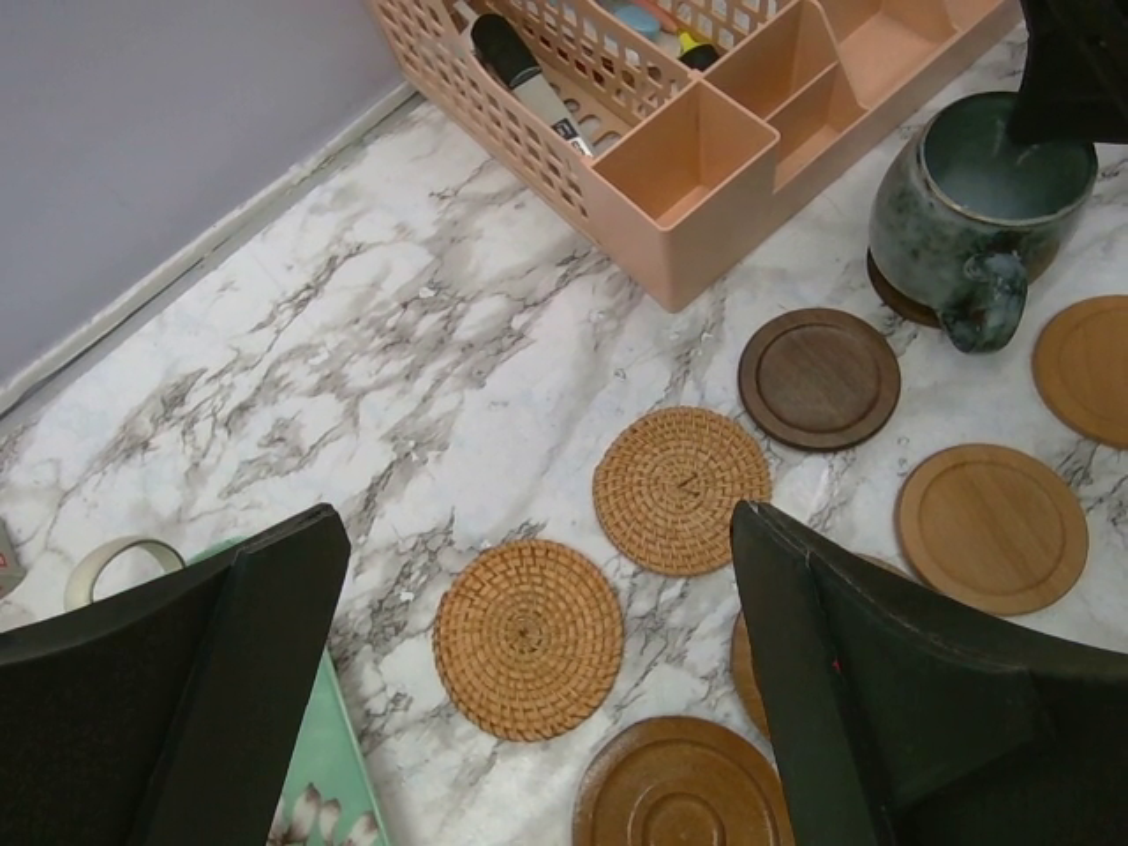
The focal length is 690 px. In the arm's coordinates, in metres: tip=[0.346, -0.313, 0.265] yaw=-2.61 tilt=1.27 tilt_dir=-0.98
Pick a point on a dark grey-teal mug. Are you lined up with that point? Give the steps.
Dark grey-teal mug: pixel (977, 210)
Where the gripper would land if lowered vertically: (640, 638)
Error right in the image ≈ 0.186 m
Error up in the image ≈ 0.194 m
Image right, in the arm's axes = (cos(yaw), sin(yaw)) = (cos(-2.61), sin(-2.61)) = (-0.862, -0.507)
Image up, in the arm's axes = (-sin(yaw), cos(yaw)) = (0.507, -0.862)
Move = error right × image right + error up × image up = 0.186 × (-0.862, -0.507) + 0.194 × (0.507, -0.862) = (-0.062, -0.262) m
Target = tip + move = (0.346, -0.313) + (-0.062, -0.262) = (0.284, -0.575) m
Length of the move = √((-0.062)² + (-0.262)²) = 0.269 m
Lined up (within 0.02 m)? 0.269 ≥ 0.02, so no
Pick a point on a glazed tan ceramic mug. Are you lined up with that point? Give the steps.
Glazed tan ceramic mug: pixel (111, 554)
Where the gripper would land if lowered vertically: (640, 638)
Error right in the image ≈ -0.261 m
Error up in the image ≈ 0.039 m
Image right, in the arm's axes = (cos(yaw), sin(yaw)) = (cos(-2.61), sin(-2.61)) = (-0.862, -0.507)
Image up, in the arm's axes = (-sin(yaw), cos(yaw)) = (0.507, -0.862)
Move = error right × image right + error up × image up = -0.261 × (-0.862, -0.507) + 0.039 × (0.507, -0.862) = (0.245, 0.099) m
Target = tip + move = (0.346, -0.313) + (0.245, 0.099) = (0.591, -0.214) m
Length of the move = √(0.245² + 0.099²) = 0.264 m
Lined up (within 0.02 m)? 0.264 ≥ 0.02, so no
